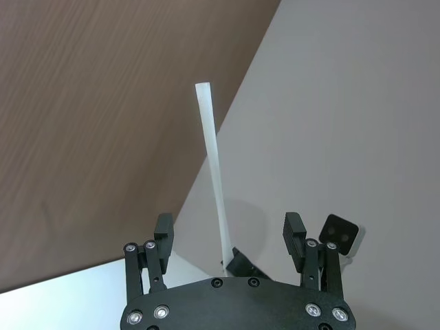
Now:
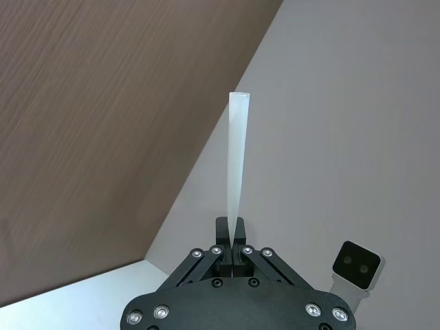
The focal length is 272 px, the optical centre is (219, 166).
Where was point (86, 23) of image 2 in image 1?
[94, 35]
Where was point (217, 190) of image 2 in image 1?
[228, 180]
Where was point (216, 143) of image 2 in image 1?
[225, 135]
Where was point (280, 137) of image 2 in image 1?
[286, 126]
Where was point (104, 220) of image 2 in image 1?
[122, 209]
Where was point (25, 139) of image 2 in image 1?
[50, 137]
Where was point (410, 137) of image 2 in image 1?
[414, 118]
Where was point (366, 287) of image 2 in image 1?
[347, 253]
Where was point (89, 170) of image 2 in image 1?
[106, 163]
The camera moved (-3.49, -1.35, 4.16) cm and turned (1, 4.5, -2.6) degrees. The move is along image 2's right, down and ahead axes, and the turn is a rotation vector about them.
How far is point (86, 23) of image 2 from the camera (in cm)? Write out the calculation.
Match in image 1: (94, 35)
Lens distortion: small
Without the rotation = (94, 35) rotated by (-1, -4.5, 2.6) degrees = (75, 30)
Shift in x = 75 - 86 = -11 px
Pixels from centre = 75 - 219 = -144 px
Depth = (focal length * move right - pixels from centre * move ahead) / shift = (272 * (-3.49) - (-144) * 4.16) / (-11) = (-949.28 - (-599.04)) / (-11) = -350.24 / (-11) = 31.8 cm
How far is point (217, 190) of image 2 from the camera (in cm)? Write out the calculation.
Match in image 1: (228, 180)
Lens distortion: small
Without the rotation = (228, 180) rotated by (-1, -4.5, 2.6) degrees = (206, 185)
Shift in x = 206 - 217 = -11 px
Pixels from centre = 206 - 219 = -13 px
Depth = (focal length * move right - pixels from centre * move ahead) / shift = (272 * (-3.49) - (-13) * 4.16) / (-11) = (-949.28 - (-54.08)) / (-11) = -895.2 / (-11) = 81.4 cm
